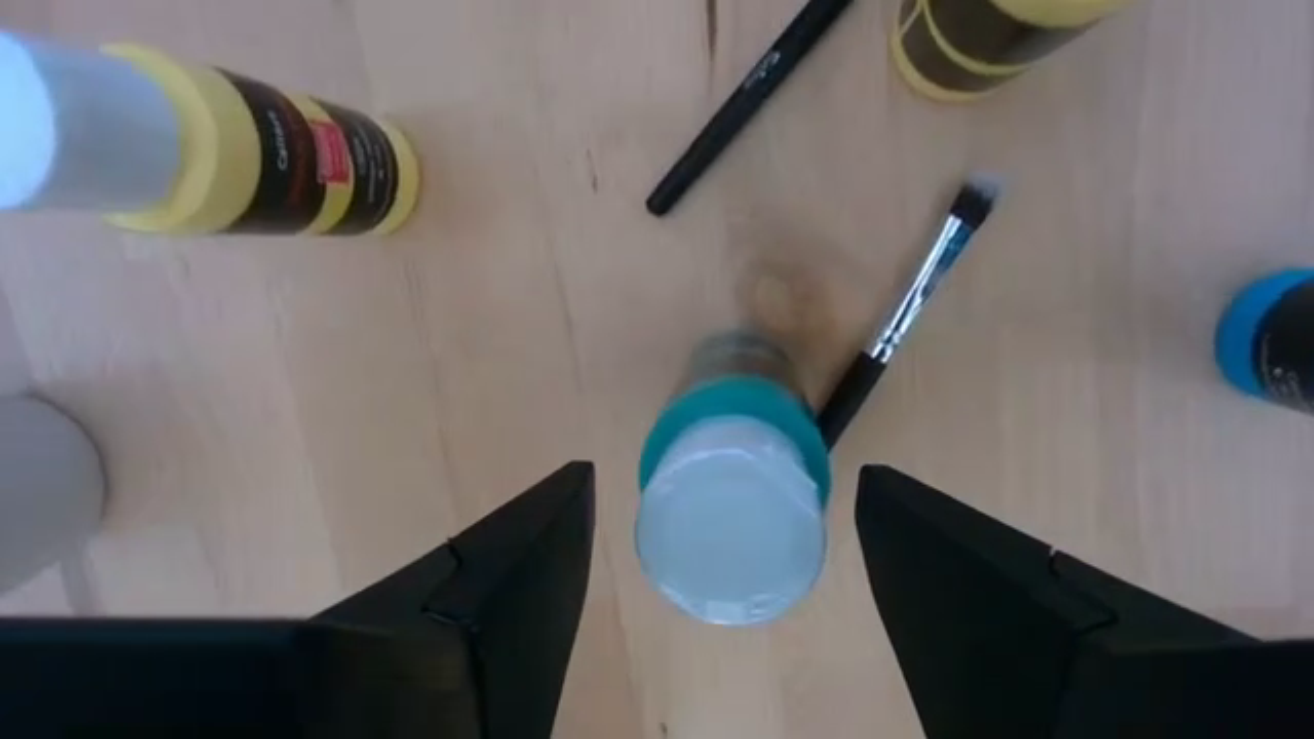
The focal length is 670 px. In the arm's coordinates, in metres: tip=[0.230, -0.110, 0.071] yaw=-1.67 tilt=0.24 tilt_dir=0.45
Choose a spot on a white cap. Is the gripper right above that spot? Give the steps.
White cap: at (731, 503)
Where the gripper would land: (724, 492)
Gap right in the picture ≈ 0.002 m
Gap up in the picture ≈ 0.004 m
Picture right, in the arm's axes = (cos(yaw), sin(yaw)) = (cos(-1.67), sin(-1.67)) = (-0.099, -0.995)
Picture up, in the arm's axes = (-sin(yaw), cos(yaw)) = (0.995, -0.099)
Move = gap right * picture right + gap up * picture up = 0.002 * (-0.099, -0.995) + 0.004 * (0.995, -0.099) = (0.004, -0.002) m
Target = tip + move = (0.230, -0.110) + (0.004, -0.002) = (0.234, -0.112) m
Length of the move = sqrt(0.004^2 + (-0.002)^2) = 0.004 m
Lined up (within 0.02 m)? 0.004 < 0.02, so yes
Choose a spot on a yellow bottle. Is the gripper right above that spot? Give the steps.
Yellow bottle: at (245, 167)
Where the gripper would land: (724, 492)
Gap right in the picture ≈ -0.092 m
Gap up in the picture ≈ 0.056 m
Picture right, in the arm's axes = (cos(yaw), sin(yaw)) = (cos(-1.67), sin(-1.67)) = (-0.099, -0.995)
Picture up, in the arm's axes = (-sin(yaw), cos(yaw)) = (0.995, -0.099)
Move = gap right * picture right + gap up * picture up = -0.092 * (-0.099, -0.995) + 0.056 * (0.995, -0.099) = (0.065, 0.086) m
Target = tip + move = (0.230, -0.110) + (0.065, 0.086) = (0.295, -0.024) m
Length of the move = sqrt(0.065^2 + 0.086^2) = 0.108 m
Lined up (within 0.02 m)? 0.108 >= 0.02, so no
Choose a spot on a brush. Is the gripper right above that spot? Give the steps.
Brush: at (902, 308)
Where the gripper would land: (724, 492)
Gap right in the picture ≈ 0.044 m
Gap up in the picture ≈ 0.026 m
Picture right, in the arm's axes = (cos(yaw), sin(yaw)) = (cos(-1.67), sin(-1.67)) = (-0.099, -0.995)
Picture up, in the arm's axes = (-sin(yaw), cos(yaw)) = (0.995, -0.099)
Move = gap right * picture right + gap up * picture up = 0.044 * (-0.099, -0.995) + 0.026 * (0.995, -0.099) = (0.022, -0.046) m
Target = tip + move = (0.230, -0.110) + (0.022, -0.046) = (0.252, -0.156) m
Length of the move = sqrt(0.022^2 + (-0.046)^2) = 0.051 m
Lined up (within 0.02 m)? 0.051 >= 0.02, so no
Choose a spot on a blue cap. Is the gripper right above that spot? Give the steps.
Blue cap: at (1263, 337)
Where the gripper would land: (724, 492)
Gap right in the picture ≈ 0.124 m
Gap up in the picture ≈ 0.020 m
Picture right, in the arm's axes = (cos(yaw), sin(yaw)) = (cos(-1.67), sin(-1.67)) = (-0.099, -0.995)
Picture up, in the arm's axes = (-sin(yaw), cos(yaw)) = (0.995, -0.099)
Move = gap right * picture right + gap up * picture up = 0.124 * (-0.099, -0.995) + 0.020 * (0.995, -0.099) = (0.008, -0.125) m
Target = tip + move = (0.230, -0.110) + (0.008, -0.125) = (0.238, -0.235) m
Length of the move = sqrt(0.008^2 + (-0.125)^2) = 0.125 m
Lined up (within 0.02 m)? 0.125 >= 0.02, so no
